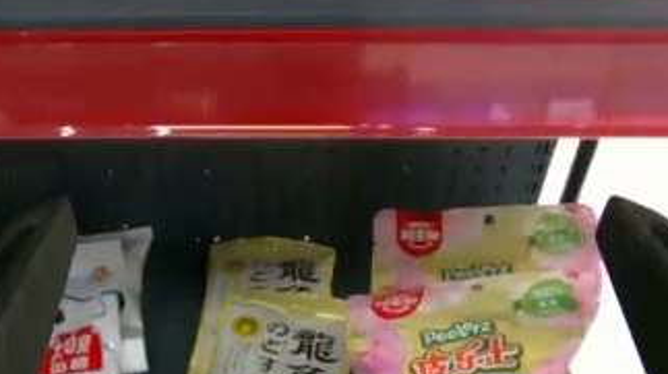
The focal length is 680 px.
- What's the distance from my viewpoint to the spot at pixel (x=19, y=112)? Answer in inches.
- 10.1 in.
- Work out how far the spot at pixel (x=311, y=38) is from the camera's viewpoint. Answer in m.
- 0.255 m.
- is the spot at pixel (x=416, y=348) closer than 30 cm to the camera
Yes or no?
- No.
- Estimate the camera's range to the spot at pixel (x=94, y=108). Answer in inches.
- 10.1 in.
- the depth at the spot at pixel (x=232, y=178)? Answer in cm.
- 71.4 cm.
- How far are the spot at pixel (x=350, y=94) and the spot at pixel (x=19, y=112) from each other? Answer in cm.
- 12.6 cm.
